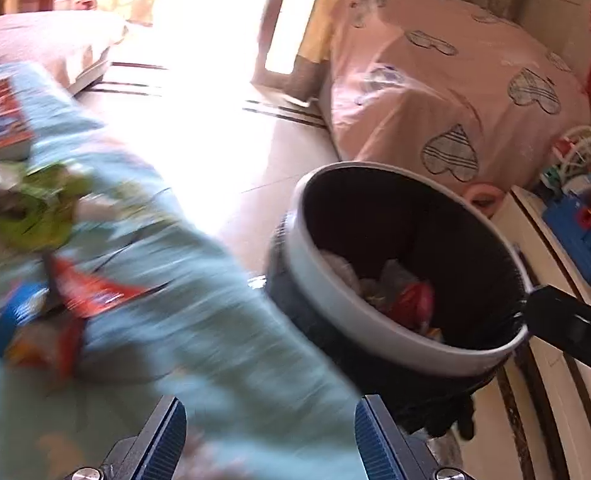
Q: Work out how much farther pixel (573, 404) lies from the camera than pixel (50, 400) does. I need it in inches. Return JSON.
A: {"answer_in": 22.4}
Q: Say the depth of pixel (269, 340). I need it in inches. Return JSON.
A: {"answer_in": 7.5}
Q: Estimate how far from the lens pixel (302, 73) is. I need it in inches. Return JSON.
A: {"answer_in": 76.0}
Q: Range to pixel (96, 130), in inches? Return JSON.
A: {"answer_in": 13.1}
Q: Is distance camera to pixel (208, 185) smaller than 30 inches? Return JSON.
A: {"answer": false}
